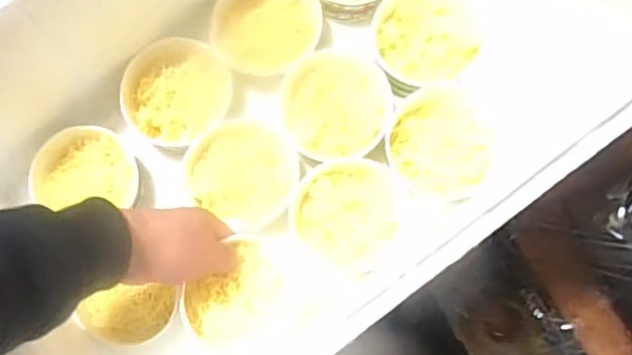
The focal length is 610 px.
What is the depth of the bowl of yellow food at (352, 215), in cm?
56.9
